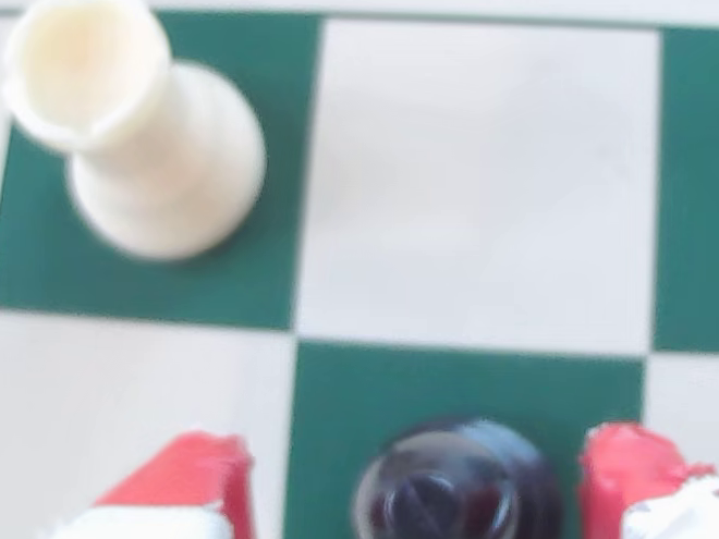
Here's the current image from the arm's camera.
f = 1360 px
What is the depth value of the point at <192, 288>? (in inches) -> In camera coordinates, the point at <192, 288> has a depth of 5.8 inches.
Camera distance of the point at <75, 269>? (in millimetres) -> From the lens, the point at <75, 269> is about 149 millimetres away.
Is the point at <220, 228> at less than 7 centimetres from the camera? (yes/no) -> no
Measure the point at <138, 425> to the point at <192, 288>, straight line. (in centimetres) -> A string stretched from the point at <138, 425> to the point at <192, 288> would measure 1.6 centimetres.
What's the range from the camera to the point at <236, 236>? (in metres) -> Seen from the camera, the point at <236, 236> lies at a depth of 0.147 metres.
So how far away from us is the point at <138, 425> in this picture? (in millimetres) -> The point at <138, 425> sits 144 millimetres from the camera.
